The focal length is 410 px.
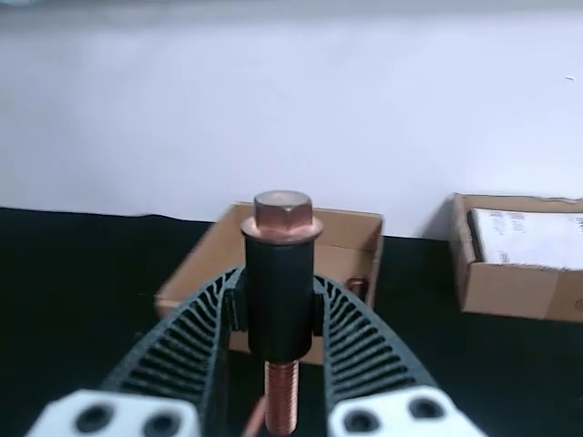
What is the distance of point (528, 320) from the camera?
0.328m

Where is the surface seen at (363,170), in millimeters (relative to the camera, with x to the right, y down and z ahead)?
(61, -48, 407)

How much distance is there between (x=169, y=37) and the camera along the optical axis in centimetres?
38.9

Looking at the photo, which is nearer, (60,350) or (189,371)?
(189,371)

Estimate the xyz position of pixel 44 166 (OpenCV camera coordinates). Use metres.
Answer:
(-0.309, -0.063, 0.495)

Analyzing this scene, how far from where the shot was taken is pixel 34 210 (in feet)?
1.731

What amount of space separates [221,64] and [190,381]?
359 millimetres

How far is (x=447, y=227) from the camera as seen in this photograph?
416mm

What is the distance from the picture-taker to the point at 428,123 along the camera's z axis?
0.373m

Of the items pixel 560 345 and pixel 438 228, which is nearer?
pixel 560 345

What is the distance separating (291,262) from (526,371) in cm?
26.4

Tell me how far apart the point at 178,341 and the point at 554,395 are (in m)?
0.283

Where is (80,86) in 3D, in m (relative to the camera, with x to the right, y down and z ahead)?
(-0.232, -0.140, 0.433)

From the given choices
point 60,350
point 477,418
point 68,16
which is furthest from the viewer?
point 68,16

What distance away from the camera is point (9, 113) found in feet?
1.542

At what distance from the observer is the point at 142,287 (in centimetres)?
38.4

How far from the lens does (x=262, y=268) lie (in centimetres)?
10.6

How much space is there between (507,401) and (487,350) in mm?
41

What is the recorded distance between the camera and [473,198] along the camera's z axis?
1.287 ft

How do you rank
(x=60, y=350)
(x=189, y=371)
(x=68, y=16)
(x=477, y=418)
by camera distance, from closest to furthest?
(x=189, y=371) → (x=477, y=418) → (x=60, y=350) → (x=68, y=16)

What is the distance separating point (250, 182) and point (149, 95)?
0.442 ft

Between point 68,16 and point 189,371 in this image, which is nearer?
point 189,371

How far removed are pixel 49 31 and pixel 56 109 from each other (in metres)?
0.082
